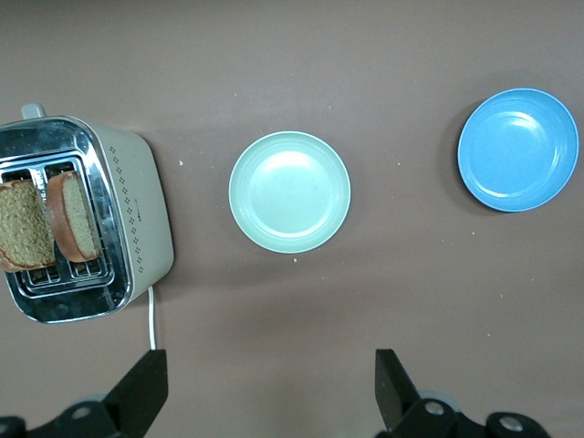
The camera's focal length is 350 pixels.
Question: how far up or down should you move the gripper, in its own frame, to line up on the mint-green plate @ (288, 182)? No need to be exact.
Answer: 9 cm up

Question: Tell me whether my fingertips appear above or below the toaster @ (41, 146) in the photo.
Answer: below

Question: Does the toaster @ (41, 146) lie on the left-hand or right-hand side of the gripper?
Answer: left

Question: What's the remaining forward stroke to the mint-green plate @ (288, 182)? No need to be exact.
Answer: 44 cm

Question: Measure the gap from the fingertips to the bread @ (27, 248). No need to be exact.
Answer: 40 cm

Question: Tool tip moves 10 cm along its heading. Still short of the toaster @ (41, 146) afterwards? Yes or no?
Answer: yes

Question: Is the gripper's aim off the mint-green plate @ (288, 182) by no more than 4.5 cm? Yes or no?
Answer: no

